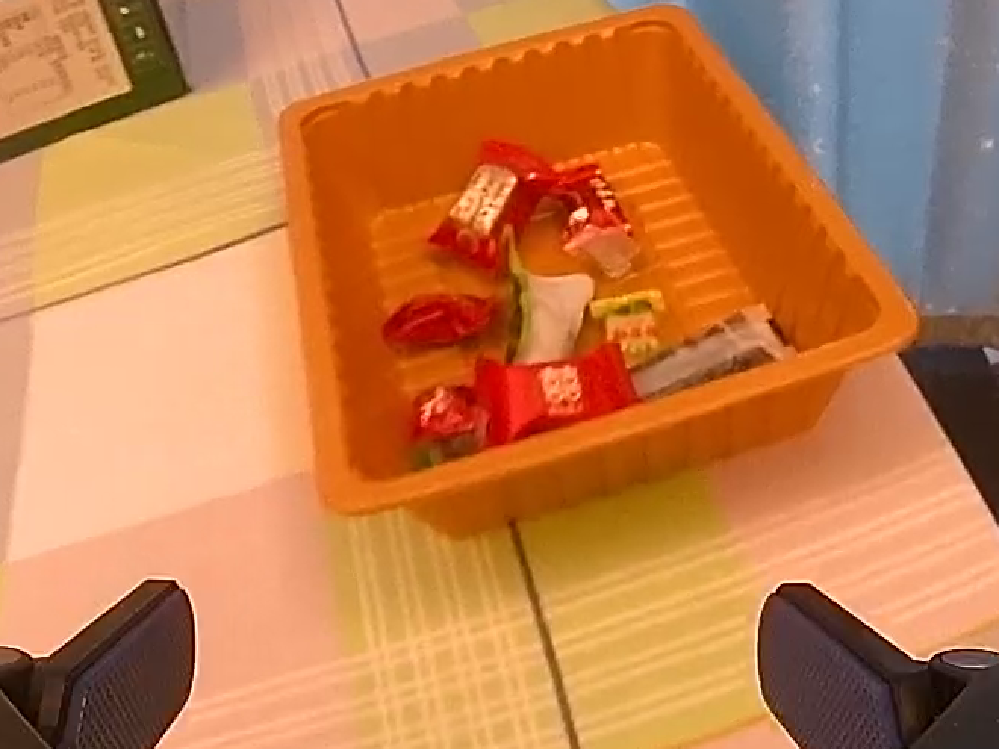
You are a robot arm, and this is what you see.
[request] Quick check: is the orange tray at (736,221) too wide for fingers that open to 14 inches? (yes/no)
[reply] no
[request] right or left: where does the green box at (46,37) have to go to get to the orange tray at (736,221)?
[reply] right
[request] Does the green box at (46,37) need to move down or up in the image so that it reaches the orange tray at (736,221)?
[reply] down
